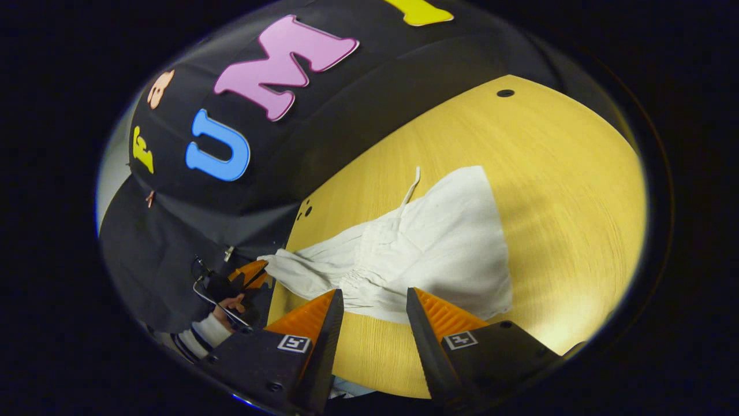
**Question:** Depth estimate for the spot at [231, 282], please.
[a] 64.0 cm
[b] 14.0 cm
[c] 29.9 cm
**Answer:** [c]

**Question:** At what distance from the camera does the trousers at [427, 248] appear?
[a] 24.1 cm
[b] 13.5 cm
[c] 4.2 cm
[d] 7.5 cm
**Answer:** [a]

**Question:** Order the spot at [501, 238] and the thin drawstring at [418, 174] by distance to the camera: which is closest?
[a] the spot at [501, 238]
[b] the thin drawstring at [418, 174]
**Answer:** [a]

